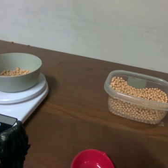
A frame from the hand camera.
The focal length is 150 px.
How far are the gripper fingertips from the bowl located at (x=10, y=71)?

About 34.8 cm

